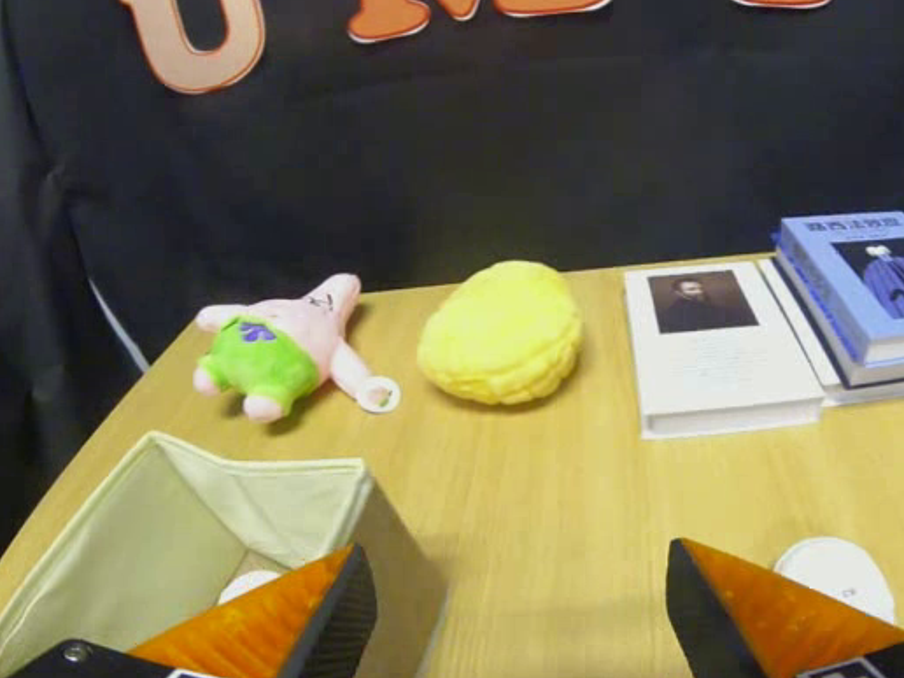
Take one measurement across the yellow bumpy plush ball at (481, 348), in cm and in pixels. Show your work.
True size: about 16.2 cm
Edge pixels: (422, 376), (576, 305)
Size in the image = sqrt((576 - 422)^2 + (376 - 305)^2) = 170 px
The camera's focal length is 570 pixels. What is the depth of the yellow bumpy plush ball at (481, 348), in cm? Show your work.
Depth = focal length * true size / size in the image = 570 * 16.2 / 170 = 54.3 cm
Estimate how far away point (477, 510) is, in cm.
43.7
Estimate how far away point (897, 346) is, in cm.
39.6
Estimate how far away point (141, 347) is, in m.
1.053
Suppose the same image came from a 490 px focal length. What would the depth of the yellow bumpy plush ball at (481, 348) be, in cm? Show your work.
Depth = focal length * true size / size in the image = 490 * 16.2 / 170 = 46.7 cm
